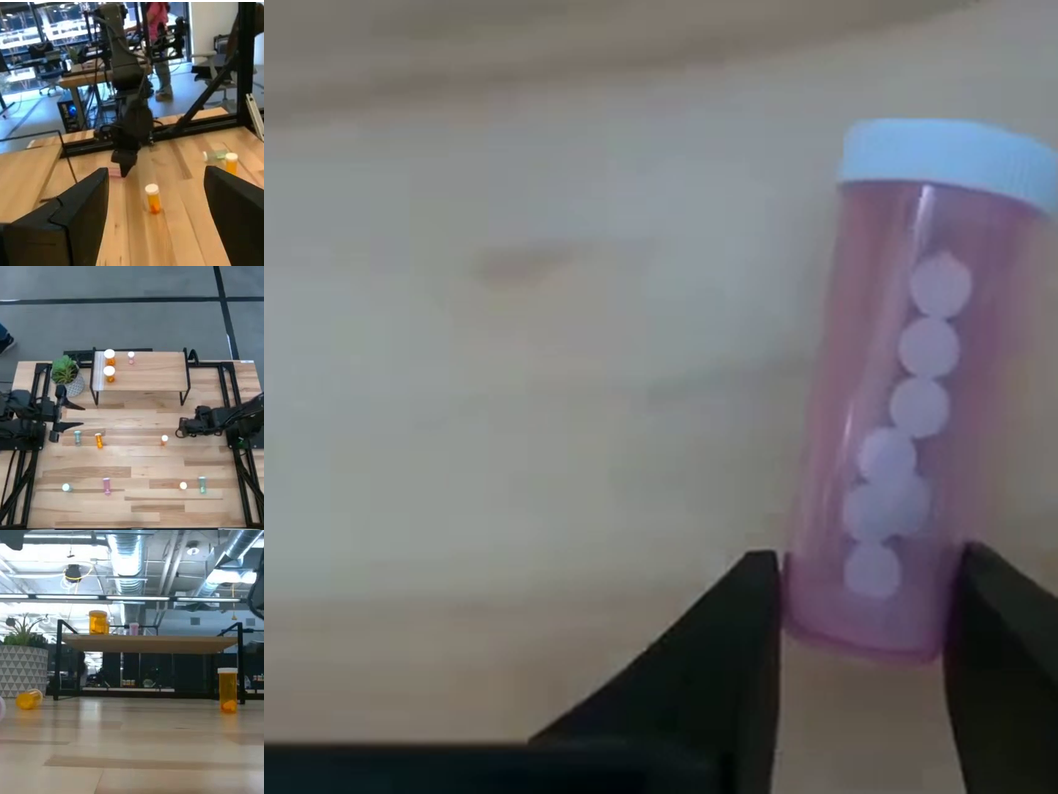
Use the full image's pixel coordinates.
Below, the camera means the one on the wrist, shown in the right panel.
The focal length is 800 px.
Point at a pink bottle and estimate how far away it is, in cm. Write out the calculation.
Pixel: (926, 371)
Endpoints: (884, 656), (957, 121)
Apparent size = sqrt((957 - 884)**2 + (656 - 121)**2) = 540 px
True size ~ 6.4 cm
Depth = focal length * true size / apparent size = 800 * 6.4 / 540 = 9.5 cm
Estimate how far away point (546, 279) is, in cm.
11.5
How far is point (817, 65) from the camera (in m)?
0.107
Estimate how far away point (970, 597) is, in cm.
8.8
